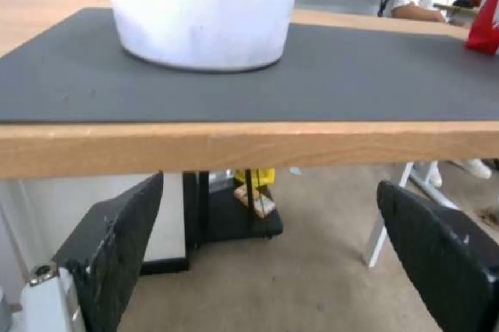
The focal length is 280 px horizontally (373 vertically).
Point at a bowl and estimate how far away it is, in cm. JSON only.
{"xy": [202, 22], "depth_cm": 26.6}
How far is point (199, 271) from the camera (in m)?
1.13
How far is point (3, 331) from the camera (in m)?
0.07
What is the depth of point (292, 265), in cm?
119.6
